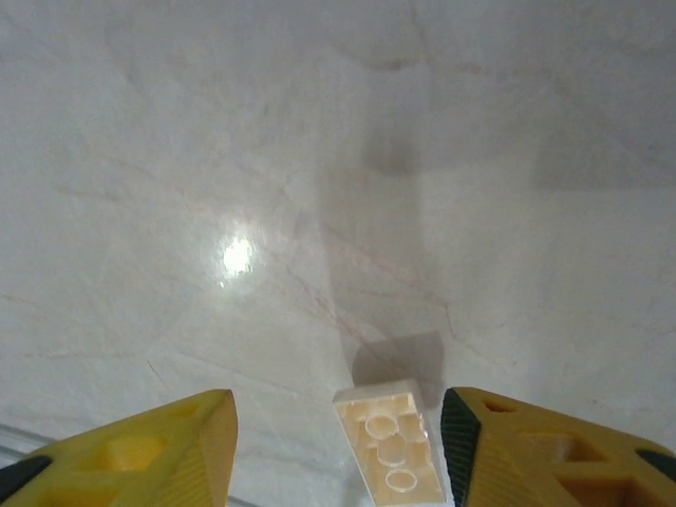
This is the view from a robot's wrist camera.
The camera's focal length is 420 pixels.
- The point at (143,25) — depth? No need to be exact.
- 13 centimeters
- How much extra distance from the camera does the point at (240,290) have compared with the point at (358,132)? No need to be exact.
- 3 centimeters
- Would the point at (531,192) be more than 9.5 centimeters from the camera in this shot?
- yes
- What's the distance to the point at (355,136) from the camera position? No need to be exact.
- 14 centimeters
